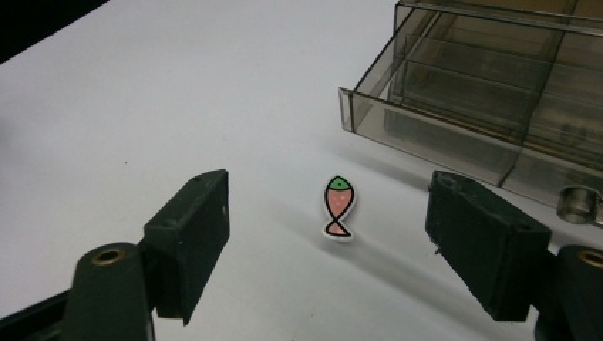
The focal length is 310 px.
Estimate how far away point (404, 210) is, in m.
0.208
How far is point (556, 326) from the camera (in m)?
0.061
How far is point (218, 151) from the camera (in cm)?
26.5
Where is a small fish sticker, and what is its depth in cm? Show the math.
Location: (340, 193)
Edge pixels: (324, 208), (349, 209)
Apparent size = √((349 - 324)² + (209 - 208)²) = 25 px
True size ≈ 1.8 cm
Distance from the camera = focal length × true size / apparent size = 310 × 1.8 / 25 = 22.3 cm
